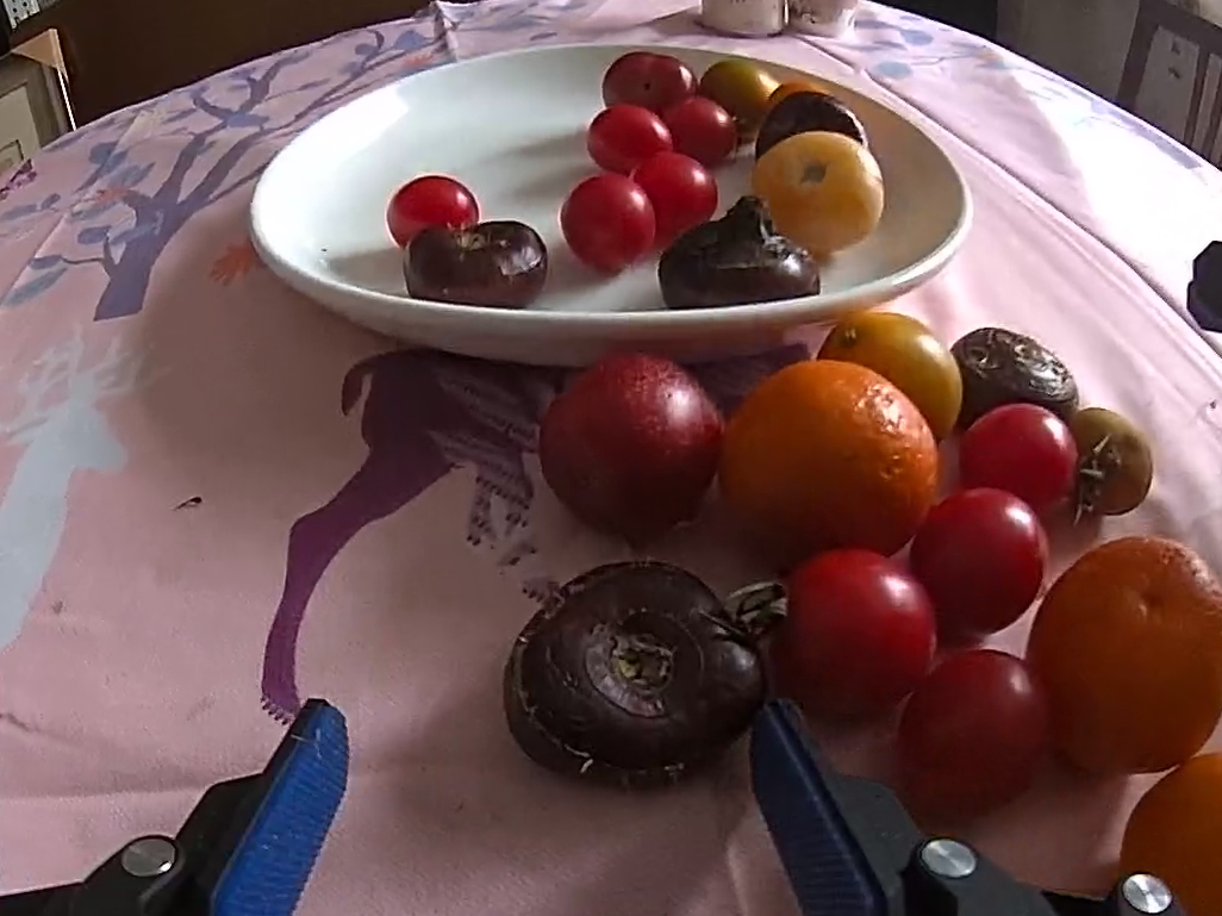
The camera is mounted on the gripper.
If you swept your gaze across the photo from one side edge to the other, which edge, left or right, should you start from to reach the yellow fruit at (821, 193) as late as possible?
left
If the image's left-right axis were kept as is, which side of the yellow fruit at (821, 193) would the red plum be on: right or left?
left
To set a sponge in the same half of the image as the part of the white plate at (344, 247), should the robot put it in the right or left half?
left
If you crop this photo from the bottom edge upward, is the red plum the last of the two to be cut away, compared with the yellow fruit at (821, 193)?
no
